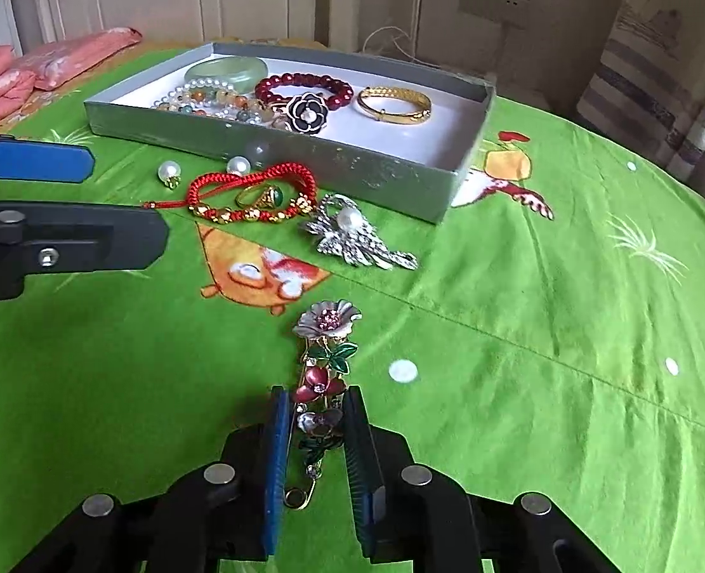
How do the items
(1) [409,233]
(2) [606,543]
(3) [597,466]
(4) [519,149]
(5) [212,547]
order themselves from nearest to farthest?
1. (5) [212,547]
2. (2) [606,543]
3. (3) [597,466]
4. (1) [409,233]
5. (4) [519,149]

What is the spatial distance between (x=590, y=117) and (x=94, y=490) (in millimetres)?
850

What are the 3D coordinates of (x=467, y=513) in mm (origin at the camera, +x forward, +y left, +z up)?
(65, -24, -43)

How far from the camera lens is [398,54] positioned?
871 mm

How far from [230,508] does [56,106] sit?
47.9 centimetres

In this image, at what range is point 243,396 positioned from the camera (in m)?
0.130

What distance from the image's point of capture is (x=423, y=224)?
19.9cm

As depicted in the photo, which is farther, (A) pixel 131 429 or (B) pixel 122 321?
(B) pixel 122 321

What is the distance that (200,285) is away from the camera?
16.1cm

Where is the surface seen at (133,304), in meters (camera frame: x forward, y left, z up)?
(0.152, 0.095, -0.007)

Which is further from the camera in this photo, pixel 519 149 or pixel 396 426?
pixel 519 149

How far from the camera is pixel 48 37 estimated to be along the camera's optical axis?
1.164 meters

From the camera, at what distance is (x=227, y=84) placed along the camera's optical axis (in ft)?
0.905

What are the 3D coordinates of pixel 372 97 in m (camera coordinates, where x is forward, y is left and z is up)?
(0.302, -0.020, 0.159)

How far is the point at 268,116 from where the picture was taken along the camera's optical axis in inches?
10.31

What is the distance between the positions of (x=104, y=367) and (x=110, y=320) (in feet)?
0.079

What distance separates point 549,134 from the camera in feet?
0.998

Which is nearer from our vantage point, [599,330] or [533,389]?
[533,389]

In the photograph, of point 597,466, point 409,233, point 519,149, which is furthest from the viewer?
point 519,149

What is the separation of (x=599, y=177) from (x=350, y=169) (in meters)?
0.222

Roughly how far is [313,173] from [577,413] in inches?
6.79

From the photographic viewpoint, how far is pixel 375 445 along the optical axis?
9.0 centimetres

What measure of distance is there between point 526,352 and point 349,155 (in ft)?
0.403
